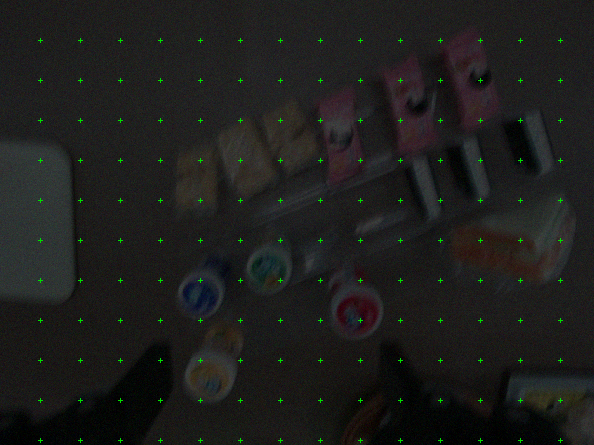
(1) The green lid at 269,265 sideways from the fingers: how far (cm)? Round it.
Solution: left 3 centimeters
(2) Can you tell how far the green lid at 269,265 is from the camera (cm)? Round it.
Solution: approximately 44 centimeters
